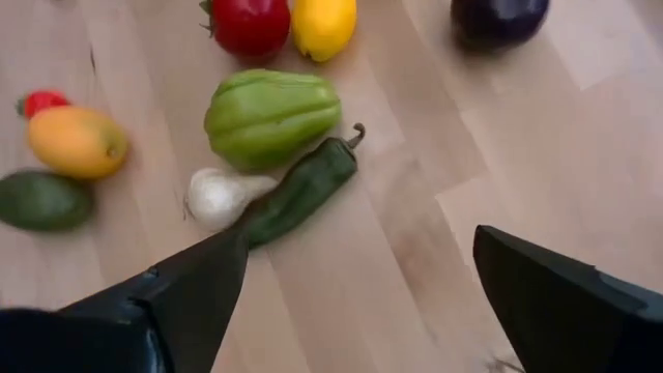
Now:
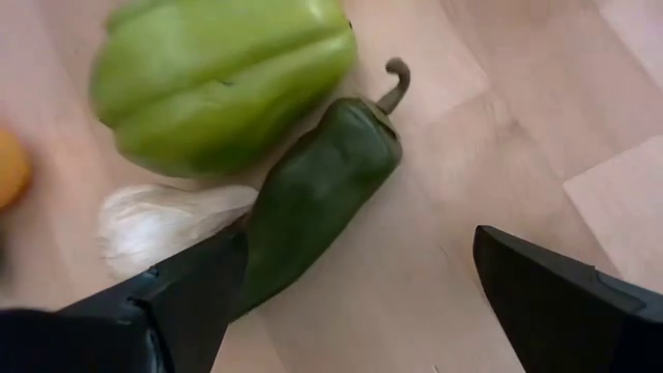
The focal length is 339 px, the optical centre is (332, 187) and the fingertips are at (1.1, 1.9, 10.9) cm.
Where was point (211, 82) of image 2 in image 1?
[271, 121]
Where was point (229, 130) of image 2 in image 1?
[274, 145]
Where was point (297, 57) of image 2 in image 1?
[313, 114]
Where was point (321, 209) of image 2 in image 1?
[315, 191]
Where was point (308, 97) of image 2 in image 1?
[312, 134]
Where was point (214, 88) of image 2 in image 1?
[272, 124]
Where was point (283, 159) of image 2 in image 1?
[297, 164]
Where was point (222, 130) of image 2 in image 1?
[271, 144]
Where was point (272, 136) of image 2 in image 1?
[292, 151]
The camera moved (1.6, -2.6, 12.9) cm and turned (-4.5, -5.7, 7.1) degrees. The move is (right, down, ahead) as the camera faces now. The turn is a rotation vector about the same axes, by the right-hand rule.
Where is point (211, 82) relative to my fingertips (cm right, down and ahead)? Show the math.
In image 1: (271, 121)
Lens distortion: small
Corrected for the turn = (271, 121) rotated by (4.5, 5.7, -7.1) degrees = (295, 100)
Disparity in x = 295 − 211 = 84 px
Pixels from centre = 295 − 332 = -37 px
Depth = (focal length × move right − pixels from centre × move ahead) ÷ disparity = (339 × 1.6 − (-37) × 12.9) ÷ 84 = (542.4 − (-477.3)) ÷ 84 = 1019.7 ÷ 84 = 12.1 cm
Right of the camera = (x − centre x) × depth ÷ focal length = (211 − 332) × 12.1 ÷ 339 = -4.3 cm
Down from the camera = (y − centre y) × depth ÷ focal length = (82 − 187) × 12.1 ÷ 339 = -3.7 cm
From the fingertips = (right, down, depth) − fingertips = (-4.3, -3.7, 12.1) − (1.1, 1.9, 10.9) = (-5.4, -5.6, 1.2) cm
Is that point where the fingertips would close? no
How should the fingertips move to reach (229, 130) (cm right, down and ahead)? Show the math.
In image 1: (274, 145)
Lens distortion: small
Corrected for the turn = (274, 145) rotated by (4.5, 5.7, -7.1) degrees = (301, 124)
Disparity in x = 301 − 229 = 72 px
Pixels from centre = 301 − 332 = -31 px
Depth = (focal length × move right − pixels from centre × move ahead) ÷ disparity = (339 × 1.6 − (-31) × 12.9) ÷ 72 = (542.4 − (-399.9)) ÷ 72 = 942.3 ÷ 72 = 13.1 cm
Right of the camera = (x − centre x) × depth ÷ focal length = (229 − 332) × 13.1 ÷ 339 = -4.0 cm
Down from the camera = (y − centre y) × depth ÷ focal length = (130 − 187) × 13.1 ÷ 339 = -2.2 cm
From the fingertips = (right, down, depth) − fingertips = (-4.0, -2.2, 13.1) − (1.1, 1.9, 10.9) = (-5.1, -4.1, 2.2) cm
Is that point where the fingertips would close? no
